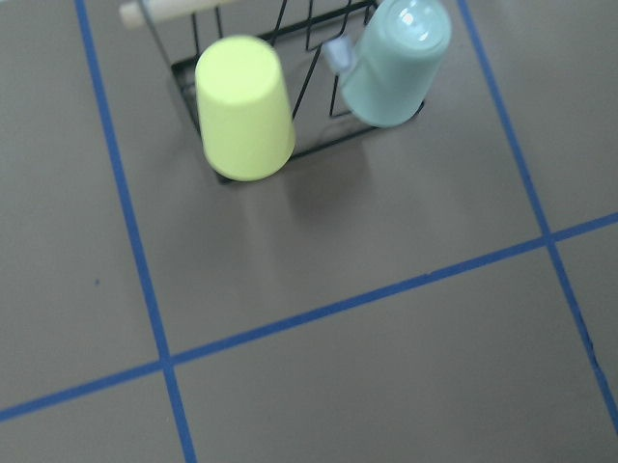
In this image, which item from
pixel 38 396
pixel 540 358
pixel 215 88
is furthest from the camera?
pixel 540 358

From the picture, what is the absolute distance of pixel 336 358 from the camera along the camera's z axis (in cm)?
43.7

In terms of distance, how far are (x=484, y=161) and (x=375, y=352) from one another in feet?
0.762

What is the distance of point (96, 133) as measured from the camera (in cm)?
45.3

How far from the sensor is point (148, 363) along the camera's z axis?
424 mm

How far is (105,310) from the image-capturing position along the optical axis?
429mm

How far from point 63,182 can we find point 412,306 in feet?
1.211

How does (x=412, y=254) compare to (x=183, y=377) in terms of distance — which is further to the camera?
(x=412, y=254)

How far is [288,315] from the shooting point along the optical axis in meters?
0.440

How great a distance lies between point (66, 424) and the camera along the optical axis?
16.19 inches

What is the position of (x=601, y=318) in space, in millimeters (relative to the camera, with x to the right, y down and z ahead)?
(302, 88, 462)

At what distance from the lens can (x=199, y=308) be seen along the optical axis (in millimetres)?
435

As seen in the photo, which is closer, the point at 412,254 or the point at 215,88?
the point at 215,88

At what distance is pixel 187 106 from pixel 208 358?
25.4 cm

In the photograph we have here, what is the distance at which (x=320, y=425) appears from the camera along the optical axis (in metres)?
0.427

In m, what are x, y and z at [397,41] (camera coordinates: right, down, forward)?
(0.062, -0.135, 0.315)

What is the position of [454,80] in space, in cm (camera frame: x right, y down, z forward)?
(15.9, -16.7, 48.9)

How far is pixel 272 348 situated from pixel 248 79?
0.254 m

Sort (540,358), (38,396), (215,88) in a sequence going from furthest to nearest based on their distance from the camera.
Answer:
(540,358)
(38,396)
(215,88)

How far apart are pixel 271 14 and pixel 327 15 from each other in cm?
6.1

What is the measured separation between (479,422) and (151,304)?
34.0 cm

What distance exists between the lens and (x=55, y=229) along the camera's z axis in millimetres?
437

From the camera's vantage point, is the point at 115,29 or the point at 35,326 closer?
the point at 35,326
